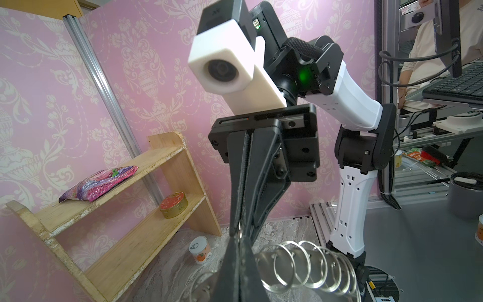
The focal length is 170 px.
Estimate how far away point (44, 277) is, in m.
0.459
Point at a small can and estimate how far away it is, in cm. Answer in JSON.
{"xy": [173, 204], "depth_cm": 62.7}
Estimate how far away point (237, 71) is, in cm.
10.7
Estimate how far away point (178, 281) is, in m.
0.635
